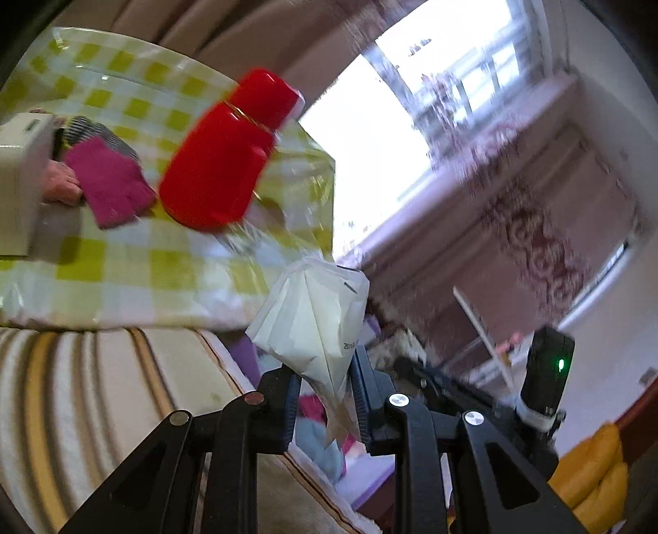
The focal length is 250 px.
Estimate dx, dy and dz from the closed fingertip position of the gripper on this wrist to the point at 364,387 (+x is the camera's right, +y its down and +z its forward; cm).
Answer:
(1.5, 0.3, -4.5)

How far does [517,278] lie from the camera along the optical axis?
1.41m

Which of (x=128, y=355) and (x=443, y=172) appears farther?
(x=443, y=172)

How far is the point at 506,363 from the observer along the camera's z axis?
4.035ft

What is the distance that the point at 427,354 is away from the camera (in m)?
1.91

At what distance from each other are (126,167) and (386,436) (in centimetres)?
36.7

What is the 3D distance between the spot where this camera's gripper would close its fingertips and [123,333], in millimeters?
164

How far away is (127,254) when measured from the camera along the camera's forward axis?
0.21m

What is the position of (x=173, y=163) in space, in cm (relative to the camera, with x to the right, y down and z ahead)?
(-19.9, -15.7, 26.3)

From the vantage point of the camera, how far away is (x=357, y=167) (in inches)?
42.56

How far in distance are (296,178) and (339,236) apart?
983 millimetres

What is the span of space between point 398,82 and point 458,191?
24.34 inches

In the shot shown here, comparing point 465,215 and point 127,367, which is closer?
point 127,367

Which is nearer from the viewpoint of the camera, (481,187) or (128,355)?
(128,355)

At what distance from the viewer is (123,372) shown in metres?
0.11

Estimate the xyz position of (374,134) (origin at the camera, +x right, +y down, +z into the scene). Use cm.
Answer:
(20.9, -63.3, 93.0)

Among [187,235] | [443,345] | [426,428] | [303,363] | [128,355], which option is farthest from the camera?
[443,345]

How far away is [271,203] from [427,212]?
35.99 inches

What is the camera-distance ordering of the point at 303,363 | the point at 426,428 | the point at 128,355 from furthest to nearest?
the point at 128,355, the point at 303,363, the point at 426,428

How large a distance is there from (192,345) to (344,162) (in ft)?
3.39

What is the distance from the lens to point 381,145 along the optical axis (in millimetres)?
1006

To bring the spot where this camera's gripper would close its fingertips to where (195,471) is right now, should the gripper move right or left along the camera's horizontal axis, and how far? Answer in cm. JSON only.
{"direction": "left", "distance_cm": 3.7}

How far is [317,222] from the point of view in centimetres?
50.6

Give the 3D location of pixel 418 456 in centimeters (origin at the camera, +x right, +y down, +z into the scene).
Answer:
(2.4, 4.5, 5.1)

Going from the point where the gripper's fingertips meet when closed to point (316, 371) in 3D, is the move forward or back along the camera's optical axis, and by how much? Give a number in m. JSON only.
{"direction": "back", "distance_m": 0.036}

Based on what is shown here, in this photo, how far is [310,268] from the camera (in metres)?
0.11

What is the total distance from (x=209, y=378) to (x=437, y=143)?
4.620ft
